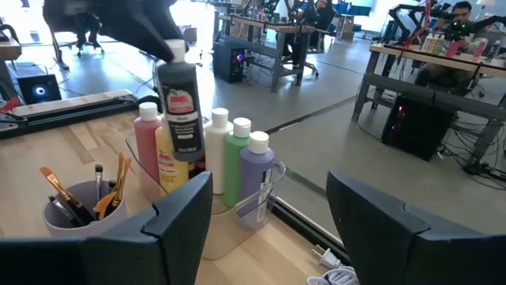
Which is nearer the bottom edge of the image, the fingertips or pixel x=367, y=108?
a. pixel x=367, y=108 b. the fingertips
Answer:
b
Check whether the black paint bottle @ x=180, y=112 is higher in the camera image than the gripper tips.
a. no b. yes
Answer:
b
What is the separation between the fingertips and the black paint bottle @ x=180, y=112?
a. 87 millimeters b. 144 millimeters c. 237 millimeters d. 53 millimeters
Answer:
c
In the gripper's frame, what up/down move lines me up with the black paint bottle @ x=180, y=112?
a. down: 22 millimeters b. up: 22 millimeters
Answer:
a
